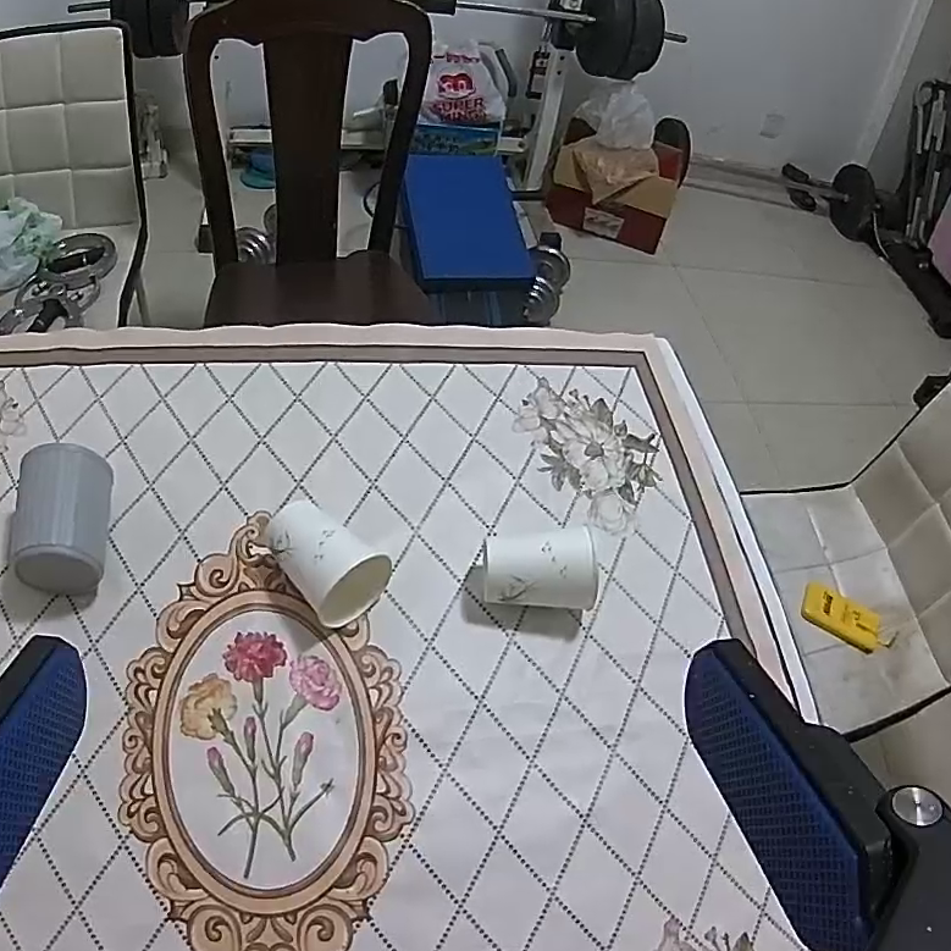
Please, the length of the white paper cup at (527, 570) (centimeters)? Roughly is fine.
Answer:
9 centimeters
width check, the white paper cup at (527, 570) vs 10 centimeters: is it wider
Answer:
no
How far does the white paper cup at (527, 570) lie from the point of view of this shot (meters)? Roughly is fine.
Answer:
0.58 meters
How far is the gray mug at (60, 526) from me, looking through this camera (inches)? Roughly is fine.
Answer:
21 inches
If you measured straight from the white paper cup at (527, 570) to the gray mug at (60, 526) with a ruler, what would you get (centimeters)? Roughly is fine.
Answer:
37 centimeters
